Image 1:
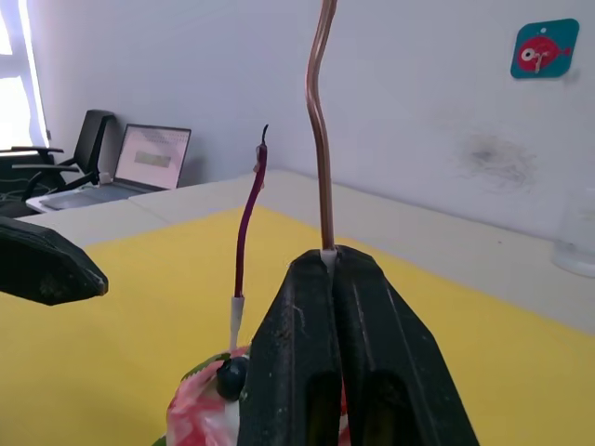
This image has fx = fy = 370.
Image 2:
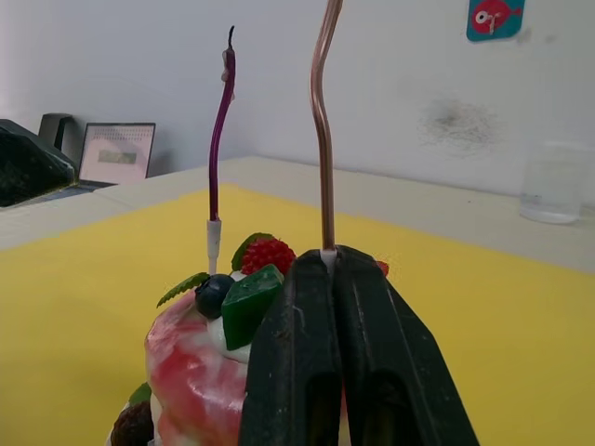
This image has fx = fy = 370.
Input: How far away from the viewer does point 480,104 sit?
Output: About 22.5 in
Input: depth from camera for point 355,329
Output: About 2.6 in
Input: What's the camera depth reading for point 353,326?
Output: About 2.6 in
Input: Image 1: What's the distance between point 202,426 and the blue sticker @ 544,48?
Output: About 24.8 in
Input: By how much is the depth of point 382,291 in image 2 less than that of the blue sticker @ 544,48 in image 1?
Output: 17.2 in
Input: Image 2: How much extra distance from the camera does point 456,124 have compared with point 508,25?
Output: About 3.1 in
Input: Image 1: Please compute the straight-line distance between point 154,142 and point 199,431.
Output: About 49.4 in
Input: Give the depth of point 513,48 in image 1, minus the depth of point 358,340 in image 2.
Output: 18.7 in
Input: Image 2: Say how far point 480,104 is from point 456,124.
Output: About 1.8 in
